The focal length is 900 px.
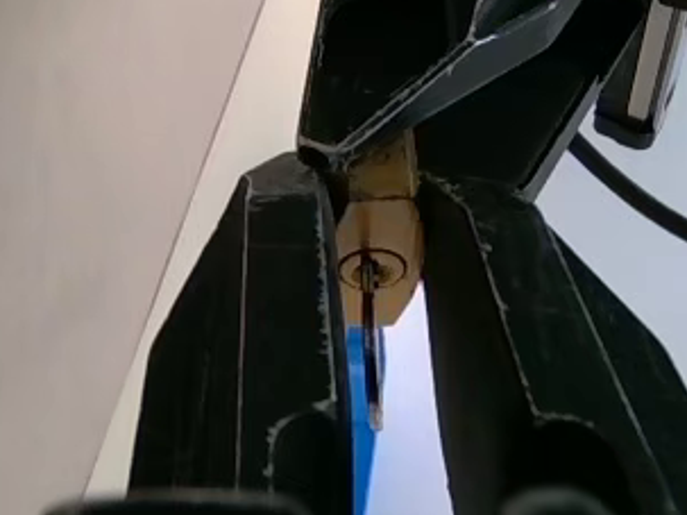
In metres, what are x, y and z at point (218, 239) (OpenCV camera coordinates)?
(-0.011, -0.002, 0.081)

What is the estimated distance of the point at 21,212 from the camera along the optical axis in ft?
0.747

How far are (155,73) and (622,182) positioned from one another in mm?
171

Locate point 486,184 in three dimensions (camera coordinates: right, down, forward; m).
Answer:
(0.015, -0.008, 0.095)

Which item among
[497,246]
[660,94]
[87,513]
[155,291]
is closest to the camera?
[87,513]

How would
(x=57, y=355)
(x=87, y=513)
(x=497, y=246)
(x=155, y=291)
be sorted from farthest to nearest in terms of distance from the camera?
(x=155, y=291) > (x=57, y=355) > (x=497, y=246) > (x=87, y=513)

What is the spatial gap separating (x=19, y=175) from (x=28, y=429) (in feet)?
0.228

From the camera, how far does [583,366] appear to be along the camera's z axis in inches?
2.70

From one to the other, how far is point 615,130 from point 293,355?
11.0cm

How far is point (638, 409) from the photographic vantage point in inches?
2.66

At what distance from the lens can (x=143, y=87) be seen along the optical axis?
30.4 centimetres

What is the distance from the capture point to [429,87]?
88 millimetres

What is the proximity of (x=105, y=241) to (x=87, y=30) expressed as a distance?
69 millimetres

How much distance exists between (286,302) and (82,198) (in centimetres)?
20.8

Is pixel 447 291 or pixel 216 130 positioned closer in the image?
pixel 447 291

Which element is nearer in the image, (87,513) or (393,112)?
(87,513)

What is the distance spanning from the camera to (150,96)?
1.024 ft

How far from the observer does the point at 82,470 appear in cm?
28.4

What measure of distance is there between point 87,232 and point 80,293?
0.061ft

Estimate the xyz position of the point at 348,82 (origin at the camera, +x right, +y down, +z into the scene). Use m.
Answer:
(0.000, -0.018, 0.090)

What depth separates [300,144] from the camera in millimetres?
90

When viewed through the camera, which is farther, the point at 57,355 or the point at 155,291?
the point at 155,291

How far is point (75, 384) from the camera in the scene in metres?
0.272
